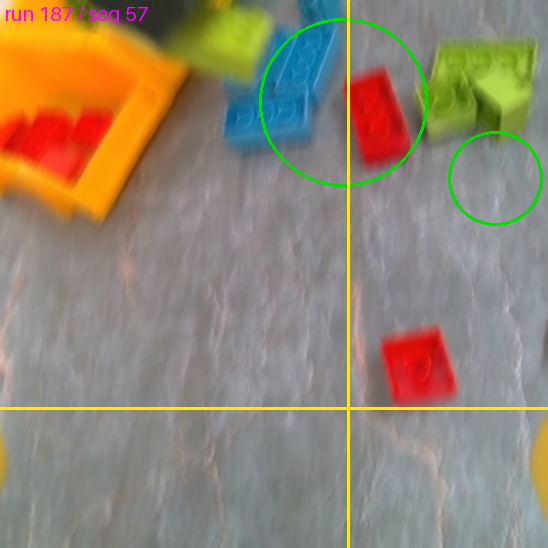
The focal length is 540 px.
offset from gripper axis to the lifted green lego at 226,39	left by 21 mm, up by 46 mm
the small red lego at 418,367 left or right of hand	right
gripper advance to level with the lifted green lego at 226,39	218 mm
